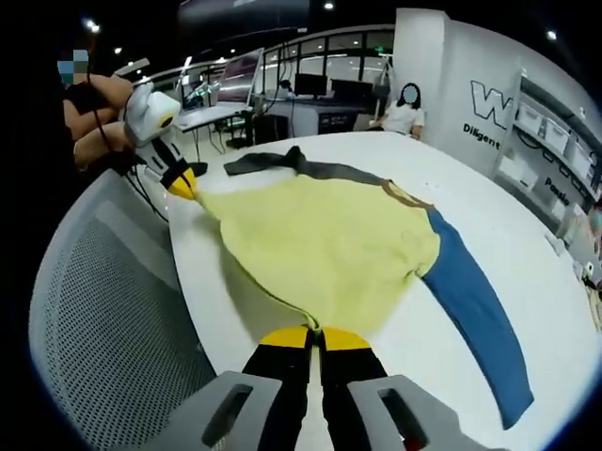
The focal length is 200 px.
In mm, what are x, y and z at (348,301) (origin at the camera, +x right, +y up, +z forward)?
(41, -75, 215)

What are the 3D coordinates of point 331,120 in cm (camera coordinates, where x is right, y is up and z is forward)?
(22.1, 131.6, 200.3)

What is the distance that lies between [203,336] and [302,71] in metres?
5.246

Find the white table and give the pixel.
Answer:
[527, 273]

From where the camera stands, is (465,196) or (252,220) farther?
(465,196)

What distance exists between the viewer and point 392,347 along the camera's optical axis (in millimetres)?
176

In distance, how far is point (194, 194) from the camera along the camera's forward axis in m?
0.275

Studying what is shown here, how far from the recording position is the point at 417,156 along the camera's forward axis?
0.676 meters

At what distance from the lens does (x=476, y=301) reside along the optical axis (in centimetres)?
20.9

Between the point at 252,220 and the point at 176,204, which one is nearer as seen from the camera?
the point at 252,220

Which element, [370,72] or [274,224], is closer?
[274,224]

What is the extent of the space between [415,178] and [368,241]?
35.0cm

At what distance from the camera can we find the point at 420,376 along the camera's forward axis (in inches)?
5.78

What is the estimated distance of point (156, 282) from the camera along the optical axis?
202 millimetres

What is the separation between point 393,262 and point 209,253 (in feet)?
0.852

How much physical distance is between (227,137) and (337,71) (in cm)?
258.1

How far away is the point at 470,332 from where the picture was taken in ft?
0.575

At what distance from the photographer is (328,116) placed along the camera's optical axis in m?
1.953
